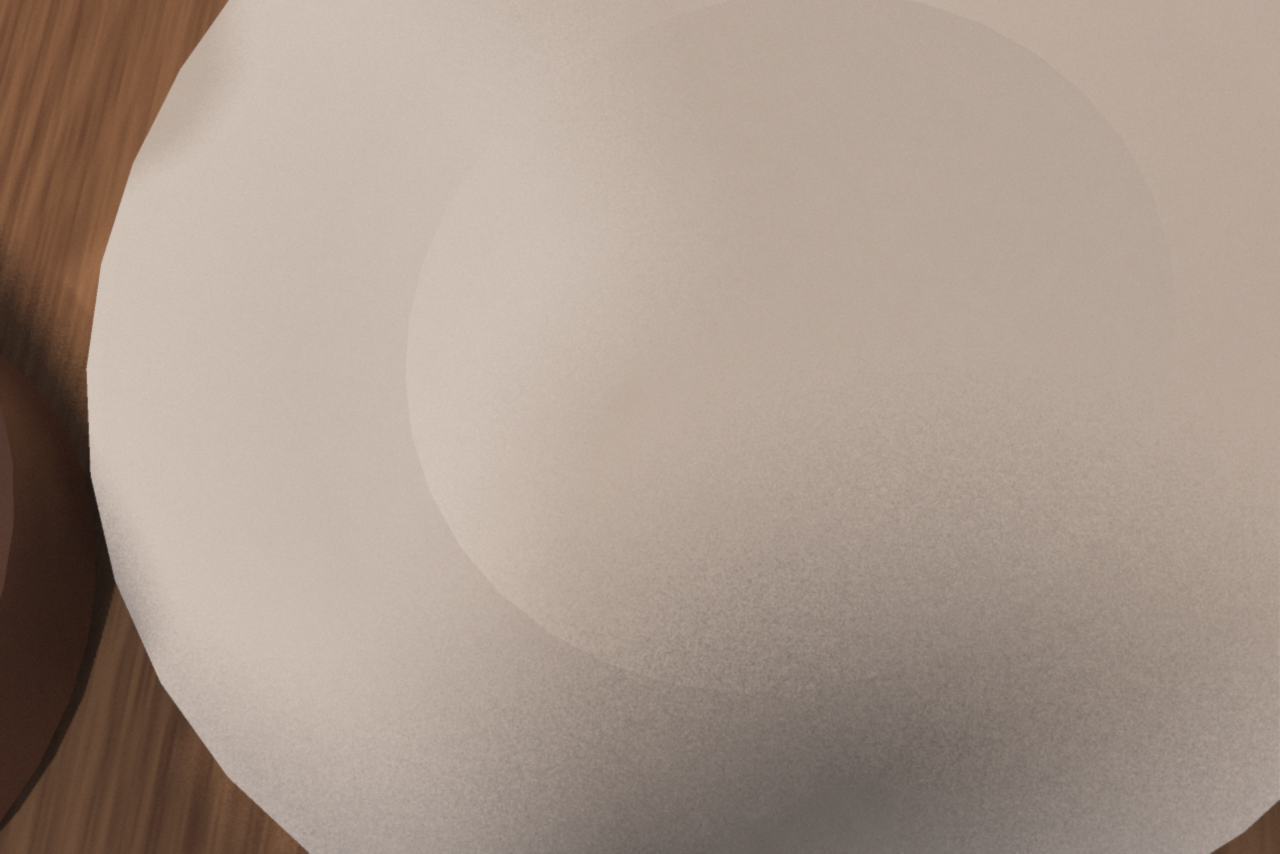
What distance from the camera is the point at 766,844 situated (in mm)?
274

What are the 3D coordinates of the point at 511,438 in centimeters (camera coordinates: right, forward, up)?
(-2.1, 31.9, -0.2)

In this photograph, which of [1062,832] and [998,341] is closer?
[1062,832]

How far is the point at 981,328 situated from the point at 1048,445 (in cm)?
2.2

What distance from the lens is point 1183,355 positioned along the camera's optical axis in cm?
29.9

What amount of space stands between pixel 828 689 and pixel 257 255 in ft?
0.40

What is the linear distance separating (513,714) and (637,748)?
0.065ft

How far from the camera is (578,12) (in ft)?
1.14

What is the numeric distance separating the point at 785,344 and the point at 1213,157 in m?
0.07

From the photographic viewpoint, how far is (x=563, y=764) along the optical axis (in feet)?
0.95

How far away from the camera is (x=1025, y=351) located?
306 mm

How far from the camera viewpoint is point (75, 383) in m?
0.35

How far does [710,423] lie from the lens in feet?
1.03

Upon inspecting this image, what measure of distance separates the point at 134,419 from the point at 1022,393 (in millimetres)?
139

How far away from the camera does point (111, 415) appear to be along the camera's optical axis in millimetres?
314

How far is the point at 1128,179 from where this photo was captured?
313 mm

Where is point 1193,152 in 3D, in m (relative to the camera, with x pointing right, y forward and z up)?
(0.086, 0.309, 0.043)

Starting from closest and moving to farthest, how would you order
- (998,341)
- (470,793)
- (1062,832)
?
(1062,832) < (470,793) < (998,341)

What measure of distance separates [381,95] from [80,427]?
0.08m

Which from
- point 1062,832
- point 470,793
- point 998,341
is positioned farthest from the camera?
point 998,341

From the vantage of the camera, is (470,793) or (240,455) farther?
(240,455)

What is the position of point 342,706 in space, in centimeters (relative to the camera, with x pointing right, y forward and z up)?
(-4.4, 29.4, -4.1)
